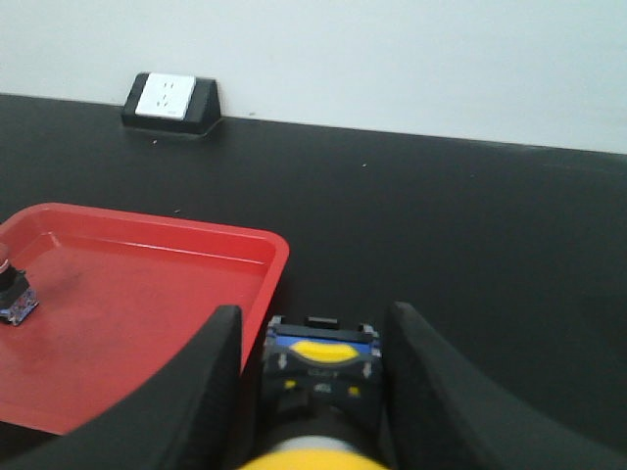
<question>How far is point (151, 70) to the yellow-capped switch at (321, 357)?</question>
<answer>87.7 cm</answer>
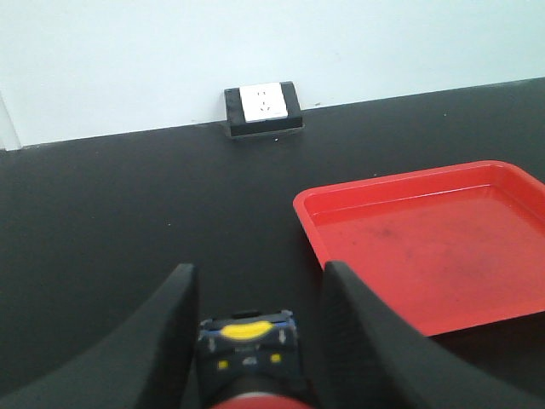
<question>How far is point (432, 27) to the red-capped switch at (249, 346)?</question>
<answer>92.7 cm</answer>
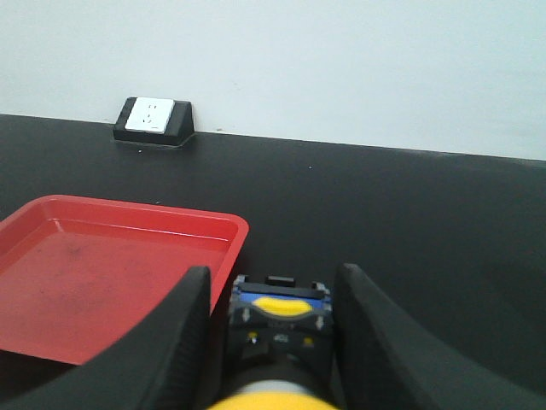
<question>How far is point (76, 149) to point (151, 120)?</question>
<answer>15.9 cm</answer>
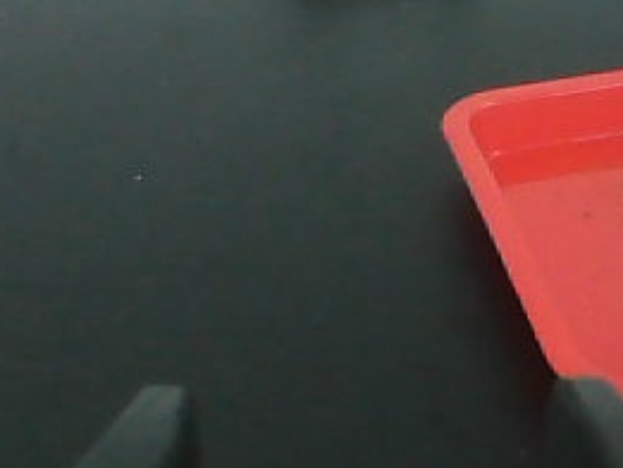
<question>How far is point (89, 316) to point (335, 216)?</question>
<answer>13.8 cm</answer>
